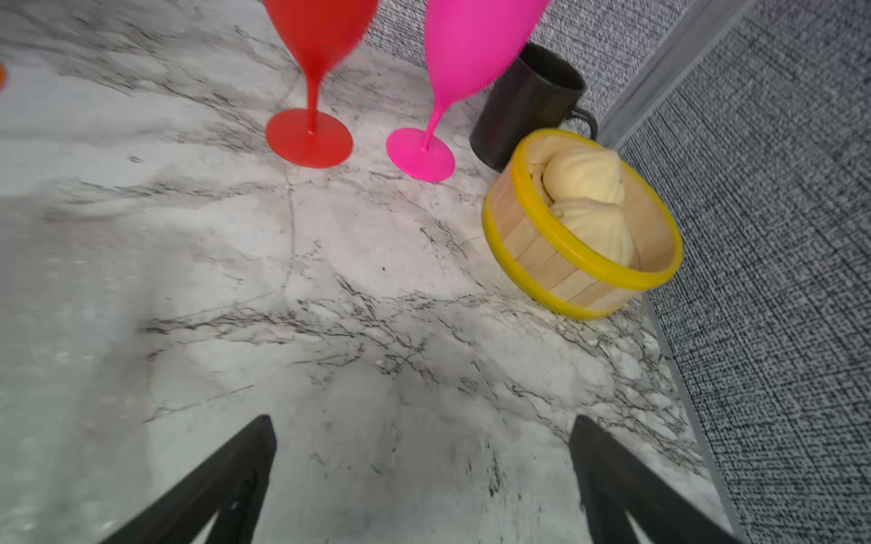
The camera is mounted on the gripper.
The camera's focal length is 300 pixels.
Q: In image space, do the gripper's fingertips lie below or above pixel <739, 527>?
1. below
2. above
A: 2. above
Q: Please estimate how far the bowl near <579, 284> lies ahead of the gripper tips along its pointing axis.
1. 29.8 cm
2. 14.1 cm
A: 2. 14.1 cm
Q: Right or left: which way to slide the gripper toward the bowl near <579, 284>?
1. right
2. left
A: 1. right
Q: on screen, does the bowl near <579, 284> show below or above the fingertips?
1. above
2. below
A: 1. above
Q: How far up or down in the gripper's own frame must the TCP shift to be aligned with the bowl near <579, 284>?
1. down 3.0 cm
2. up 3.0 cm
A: 1. down 3.0 cm
